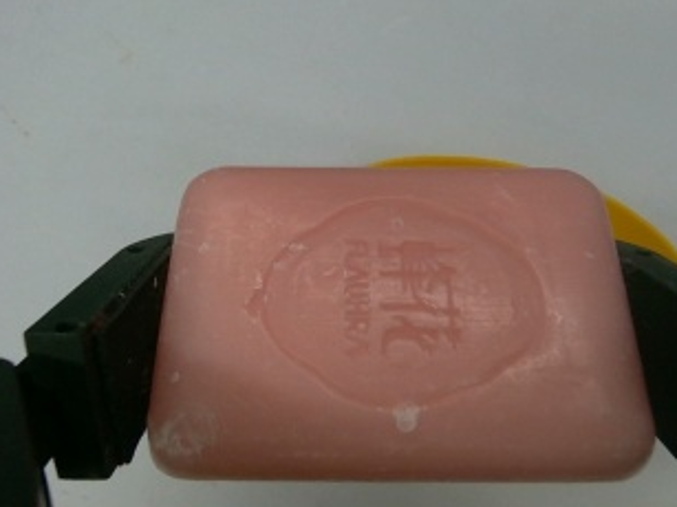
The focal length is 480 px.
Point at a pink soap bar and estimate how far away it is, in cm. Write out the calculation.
Location: (398, 331)
Opposite edges: (165, 322), (632, 326)
Size in pixels = sqrt((632 - 165)^2 + (326 - 322)^2) = 467 px
Actual size: about 7.4 cm
Distance from the camera = focal length * actual size / size in pixels = 480 * 7.4 / 467 = 7.6 cm
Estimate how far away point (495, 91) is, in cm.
23.6
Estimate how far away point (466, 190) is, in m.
0.082
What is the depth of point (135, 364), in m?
0.073
